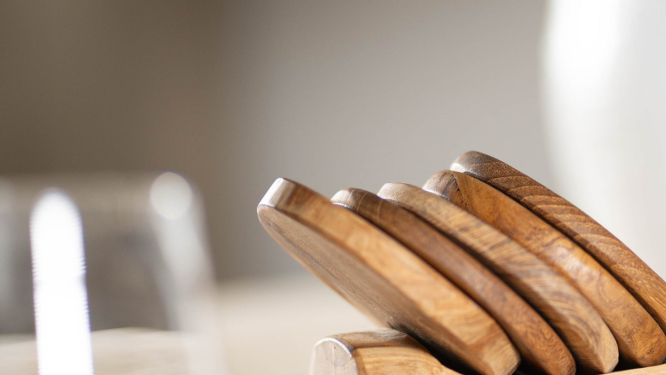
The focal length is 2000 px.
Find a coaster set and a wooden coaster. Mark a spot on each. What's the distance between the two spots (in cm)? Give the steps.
Coaster set: at (520, 366), depth: about 58.0 cm
Wooden coaster: at (385, 278), depth: about 52.9 cm
Gap in the image plane: about 4.8 cm
Depth gap = 58.0 - 52.9 = 5.1 cm
Straight-line distance = sqrt(gap in the image plane^2 + depth gap^2) = sqrt(4.8^2 + 5.1^2) = 7.0 cm
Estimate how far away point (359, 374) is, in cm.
55.2
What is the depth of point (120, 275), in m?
0.45
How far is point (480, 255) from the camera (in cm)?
54.5
